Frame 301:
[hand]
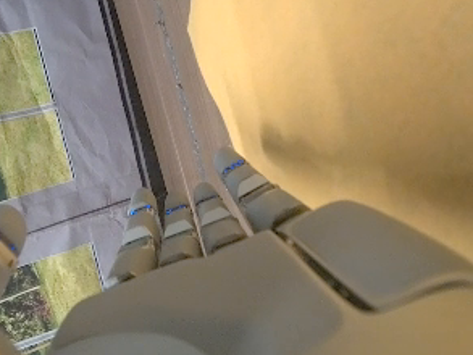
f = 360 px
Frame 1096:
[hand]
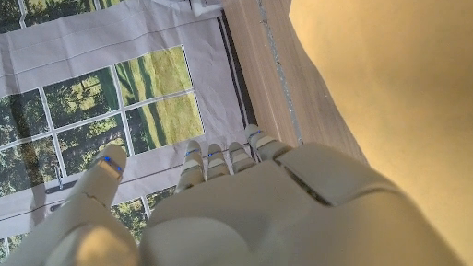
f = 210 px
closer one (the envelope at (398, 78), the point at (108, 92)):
The envelope at (398, 78).
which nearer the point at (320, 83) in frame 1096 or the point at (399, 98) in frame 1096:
The point at (399, 98) in frame 1096.
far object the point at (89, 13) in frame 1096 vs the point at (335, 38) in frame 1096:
The point at (89, 13) in frame 1096.
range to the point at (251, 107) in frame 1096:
0.570 metres.
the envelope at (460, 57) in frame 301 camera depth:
0.108 metres.
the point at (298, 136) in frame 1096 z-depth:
0.313 metres.
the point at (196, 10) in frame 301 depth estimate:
0.254 metres.
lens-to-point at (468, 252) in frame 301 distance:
0.124 metres.
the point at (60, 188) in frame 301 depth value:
0.534 metres.
